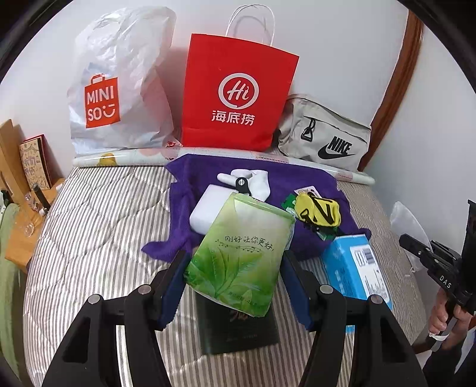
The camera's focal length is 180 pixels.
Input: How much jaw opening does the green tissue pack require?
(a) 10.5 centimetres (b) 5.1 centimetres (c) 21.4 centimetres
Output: (b)
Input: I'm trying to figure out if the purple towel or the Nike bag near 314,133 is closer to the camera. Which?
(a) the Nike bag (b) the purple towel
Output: (b)
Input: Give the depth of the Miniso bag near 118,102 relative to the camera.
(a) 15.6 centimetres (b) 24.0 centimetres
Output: (b)
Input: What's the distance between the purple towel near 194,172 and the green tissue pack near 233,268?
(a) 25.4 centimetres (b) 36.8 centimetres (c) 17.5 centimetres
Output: (a)
